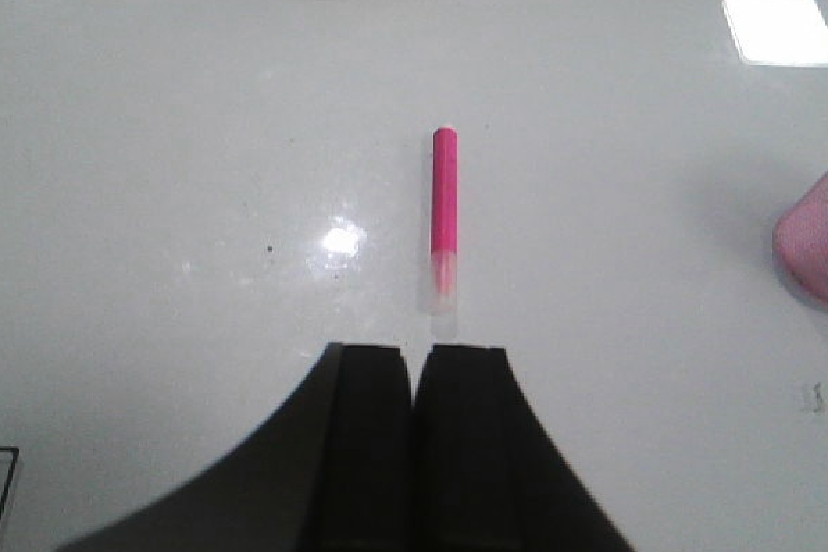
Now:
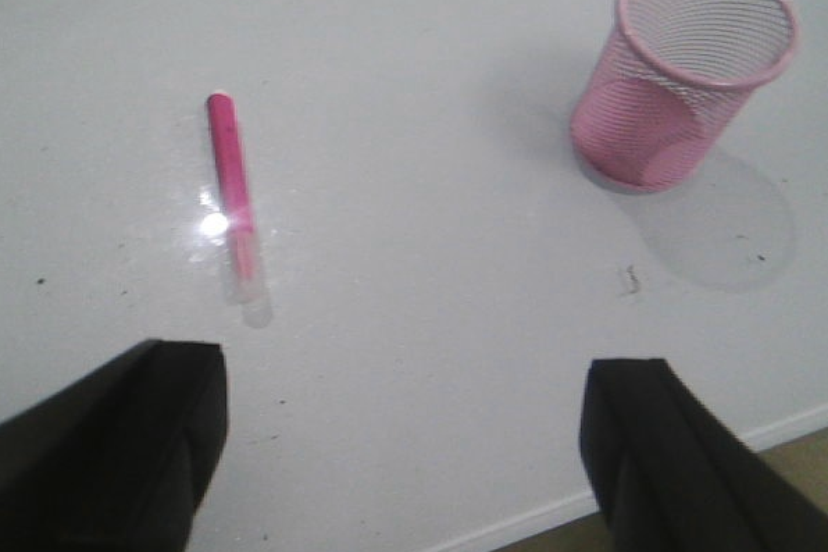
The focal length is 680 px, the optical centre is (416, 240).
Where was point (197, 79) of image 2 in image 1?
[430, 111]
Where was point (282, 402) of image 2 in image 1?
hidden
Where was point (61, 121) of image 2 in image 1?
[311, 119]
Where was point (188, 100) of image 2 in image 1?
[418, 127]
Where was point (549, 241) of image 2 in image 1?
[735, 336]
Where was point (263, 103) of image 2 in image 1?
[484, 144]
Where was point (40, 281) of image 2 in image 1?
[270, 249]
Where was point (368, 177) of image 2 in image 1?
[568, 231]
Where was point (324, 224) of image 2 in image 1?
[519, 263]
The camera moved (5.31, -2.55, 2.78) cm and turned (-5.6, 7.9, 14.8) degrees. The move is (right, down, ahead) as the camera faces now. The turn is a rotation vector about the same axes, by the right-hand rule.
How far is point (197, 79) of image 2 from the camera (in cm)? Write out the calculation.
Match in image 1: (430, 111)
Lens distortion: small
Corrected for the turn = (430, 111) rotated by (5.6, -7.9, -14.8) degrees = (293, 53)
Parallax in x = 293 - 197 = 96 px
Pixels from centre = 293 - 416 = -123 px
Depth = (focal length * move right - pixels from centre * move ahead) / parallax = (680 * 5.31 - (-123) * 2.78) / 96 = (3610.8 - (-341.94)) / 96 = 3952.74 / 96 = 41.2 cm
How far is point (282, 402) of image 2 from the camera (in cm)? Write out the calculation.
Match in image 1: hidden, so can't triangulate
Depth by eye: about 33.4 cm
